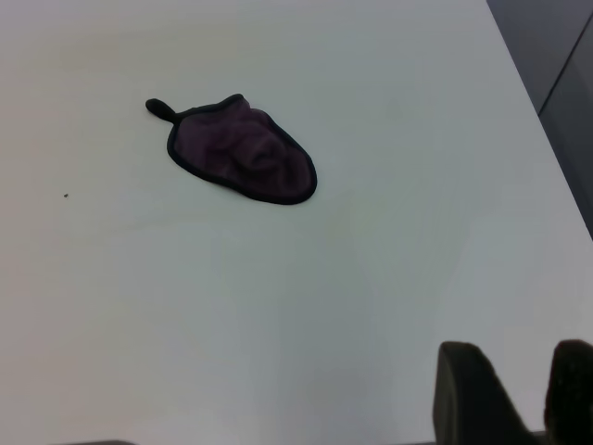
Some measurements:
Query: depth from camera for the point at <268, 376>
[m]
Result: 0.482
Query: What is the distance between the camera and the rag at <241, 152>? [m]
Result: 0.589
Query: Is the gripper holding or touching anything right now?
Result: No, the gripper doesn't appear to be holding or touching anything.
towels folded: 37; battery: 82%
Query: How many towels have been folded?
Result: 37 towels have been folded.
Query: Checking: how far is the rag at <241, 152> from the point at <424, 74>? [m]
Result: 0.264
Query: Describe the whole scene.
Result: A dark purple cloth with black edging and a small loop lies crumpled on a pale, mostly bare surface. There is a tiny dark speck on the left, and dark gripper fingers show at the lower right. A grey area lies beyond the surface's right edge.
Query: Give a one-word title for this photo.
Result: Cloth
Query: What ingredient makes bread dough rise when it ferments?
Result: Yeast
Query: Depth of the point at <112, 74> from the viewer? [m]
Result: 0.678
